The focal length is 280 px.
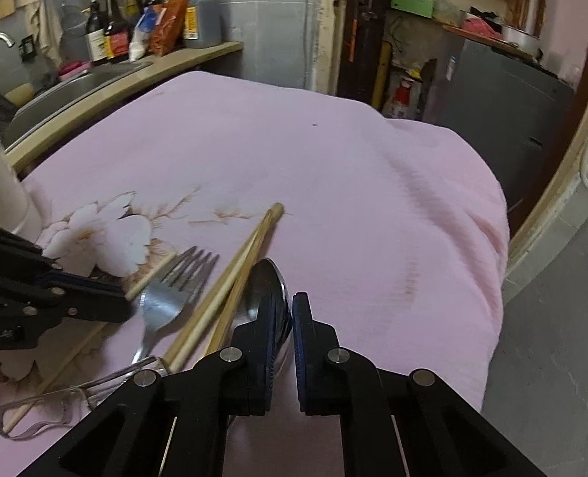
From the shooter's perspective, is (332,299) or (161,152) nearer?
(332,299)

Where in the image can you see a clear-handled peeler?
(71, 396)

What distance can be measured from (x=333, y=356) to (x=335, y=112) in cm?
27.2

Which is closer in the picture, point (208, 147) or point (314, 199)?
point (314, 199)

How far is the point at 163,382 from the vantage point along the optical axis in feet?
0.220

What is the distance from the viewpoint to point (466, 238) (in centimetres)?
17.2

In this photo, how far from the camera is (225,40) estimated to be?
60.4 cm

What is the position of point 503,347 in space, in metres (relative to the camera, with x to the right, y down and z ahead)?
(0.704, 0.369, 0.677)

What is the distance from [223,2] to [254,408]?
822 millimetres

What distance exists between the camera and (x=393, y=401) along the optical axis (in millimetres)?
66

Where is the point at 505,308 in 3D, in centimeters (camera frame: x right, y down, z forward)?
(76.3, 25.8, 75.8)

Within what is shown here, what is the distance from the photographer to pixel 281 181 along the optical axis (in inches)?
8.42

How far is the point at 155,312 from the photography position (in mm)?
133

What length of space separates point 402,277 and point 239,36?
73.6 centimetres

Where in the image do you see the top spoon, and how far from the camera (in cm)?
(269, 284), 13.0 cm

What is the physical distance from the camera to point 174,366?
12.0 cm

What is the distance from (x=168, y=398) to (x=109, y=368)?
0.092 meters

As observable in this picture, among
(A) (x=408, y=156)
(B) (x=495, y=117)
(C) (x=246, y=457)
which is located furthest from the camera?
(B) (x=495, y=117)

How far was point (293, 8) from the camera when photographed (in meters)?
0.489
